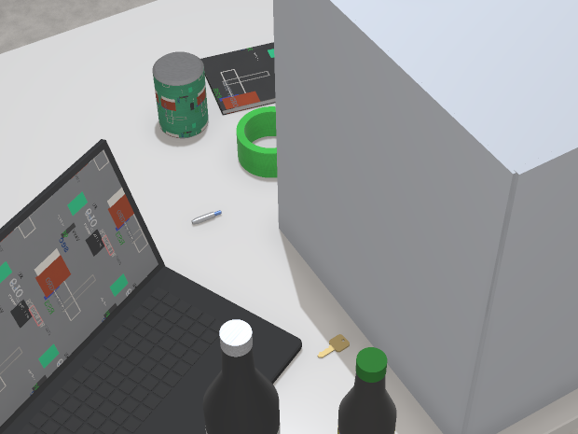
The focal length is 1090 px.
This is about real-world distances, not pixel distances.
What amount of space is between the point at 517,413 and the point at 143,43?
87.3 centimetres

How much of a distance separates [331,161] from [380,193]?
0.335ft

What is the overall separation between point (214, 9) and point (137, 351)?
2.332 ft

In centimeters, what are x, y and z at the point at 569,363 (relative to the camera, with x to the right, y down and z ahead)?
(31.7, 16.6, 124.8)

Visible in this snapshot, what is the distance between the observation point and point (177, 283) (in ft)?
4.630

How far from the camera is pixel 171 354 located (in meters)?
1.335

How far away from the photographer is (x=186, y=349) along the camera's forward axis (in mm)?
1339

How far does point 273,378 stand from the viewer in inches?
51.64

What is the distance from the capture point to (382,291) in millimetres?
1264

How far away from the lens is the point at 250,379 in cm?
103.4

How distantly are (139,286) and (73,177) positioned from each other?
18.8 cm

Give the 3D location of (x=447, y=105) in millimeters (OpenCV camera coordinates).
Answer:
(142, -100, 985)

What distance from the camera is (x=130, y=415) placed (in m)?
1.276

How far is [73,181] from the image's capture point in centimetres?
128.8

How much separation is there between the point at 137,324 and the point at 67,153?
0.351 m

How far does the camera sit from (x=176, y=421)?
127.0 centimetres

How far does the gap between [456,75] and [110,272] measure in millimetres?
548

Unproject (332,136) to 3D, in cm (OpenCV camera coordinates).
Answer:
(4.8, -8.9, 121.8)
